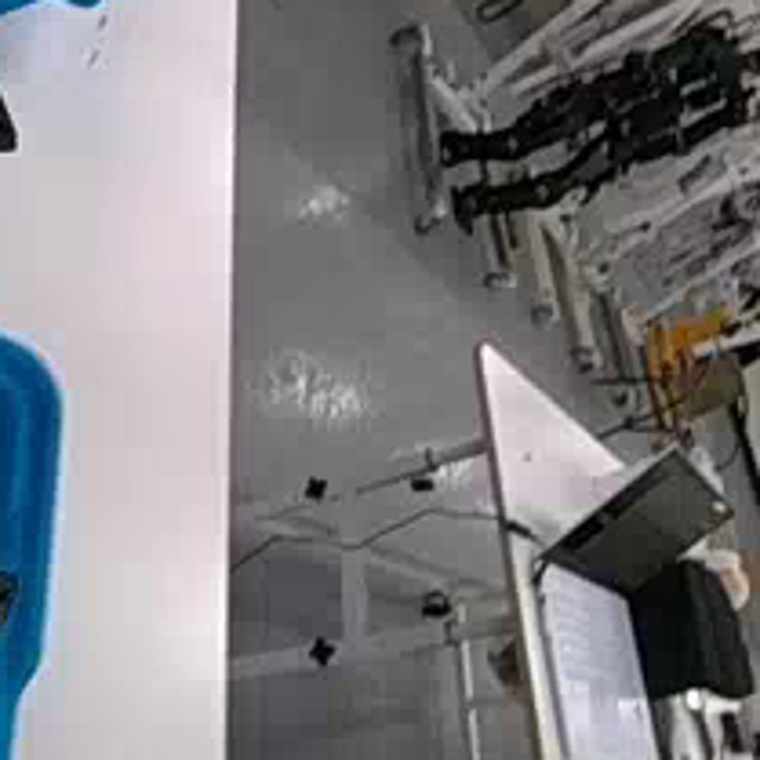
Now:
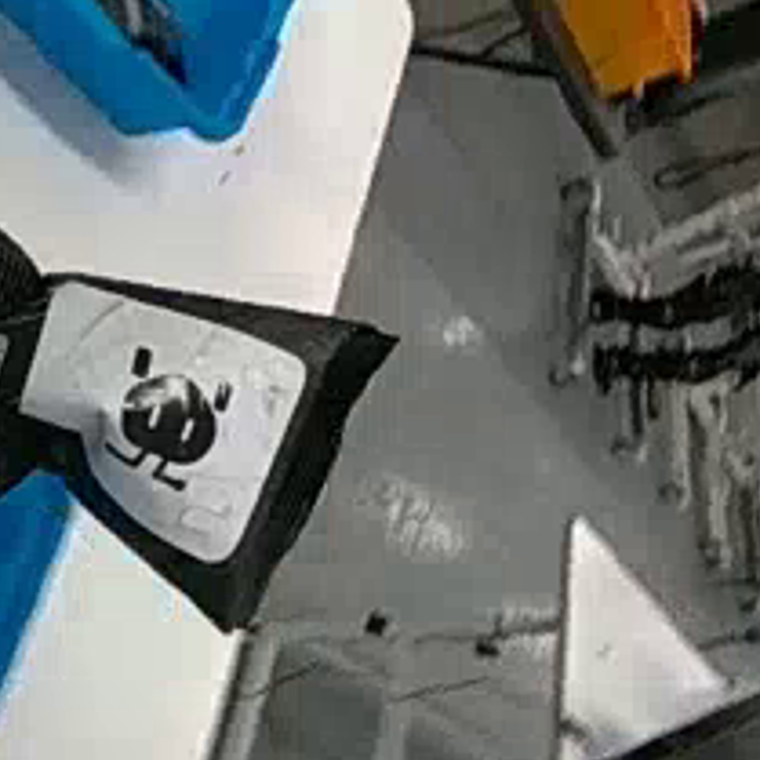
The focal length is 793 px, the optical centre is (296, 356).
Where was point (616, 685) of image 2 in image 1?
[543, 484]
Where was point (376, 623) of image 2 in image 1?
[316, 487]
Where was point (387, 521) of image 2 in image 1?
[297, 397]
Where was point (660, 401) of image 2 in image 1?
[518, 230]
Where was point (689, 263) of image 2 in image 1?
[520, 92]
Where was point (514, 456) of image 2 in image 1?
[399, 309]
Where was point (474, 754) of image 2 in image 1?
[423, 582]
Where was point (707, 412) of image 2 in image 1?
[560, 232]
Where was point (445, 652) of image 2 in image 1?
[385, 496]
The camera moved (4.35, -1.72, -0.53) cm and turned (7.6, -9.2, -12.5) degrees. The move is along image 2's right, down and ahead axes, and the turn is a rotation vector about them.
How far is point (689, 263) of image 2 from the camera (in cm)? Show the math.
In image 1: (520, 92)
Lens distortion: small
Without the rotation = (520, 92) rotated by (-7.6, 9.2, 12.5) degrees = (698, 261)
Parallax in x = 698 - 689 = 9 px, too small to triangulate
Depth by eye ~ 429.2 cm
